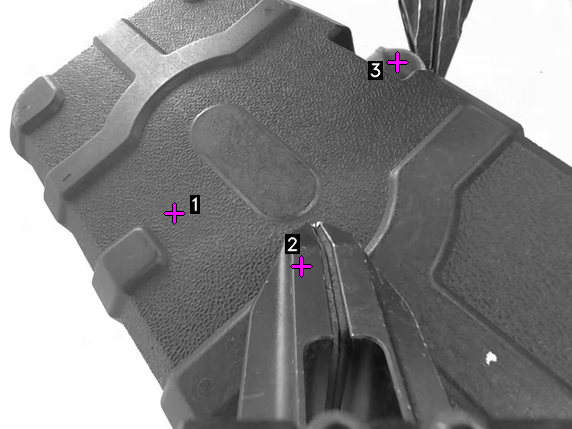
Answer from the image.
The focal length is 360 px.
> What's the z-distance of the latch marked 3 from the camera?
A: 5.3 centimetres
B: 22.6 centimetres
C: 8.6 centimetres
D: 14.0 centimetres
D
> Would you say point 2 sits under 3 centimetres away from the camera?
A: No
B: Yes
A
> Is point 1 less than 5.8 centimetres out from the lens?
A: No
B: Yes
A
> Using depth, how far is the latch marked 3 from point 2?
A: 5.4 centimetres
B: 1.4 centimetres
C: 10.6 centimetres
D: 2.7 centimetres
C
